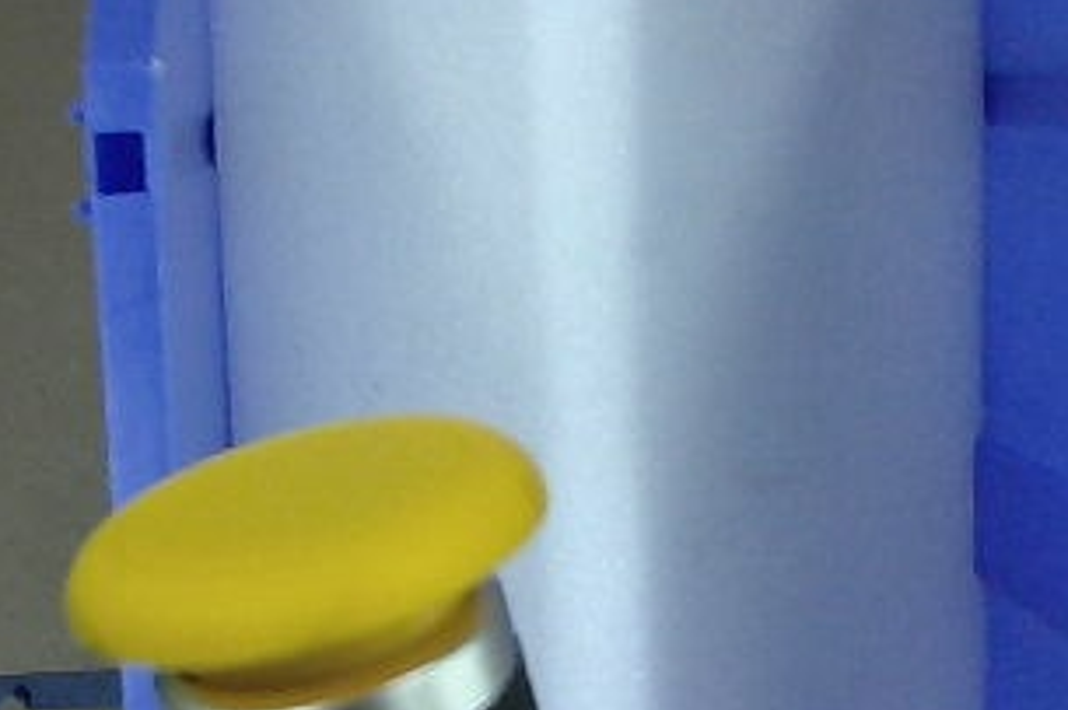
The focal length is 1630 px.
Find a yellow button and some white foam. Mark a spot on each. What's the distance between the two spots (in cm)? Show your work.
Yellow button: at (299, 557), depth ≈ 14.0 cm
White foam: at (600, 145), depth ≈ 37.1 cm
Difference in the image plane ≈ 8.9 cm
Depth difference = 37.1 - 14.0 = 23.1 cm
Distance = √(difference in the image plane² + depth difference²) = √(8.9² + 23.1²) = 24.8 cm
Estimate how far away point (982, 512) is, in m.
0.374
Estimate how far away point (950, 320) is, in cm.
37.4
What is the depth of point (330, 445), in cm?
16.0
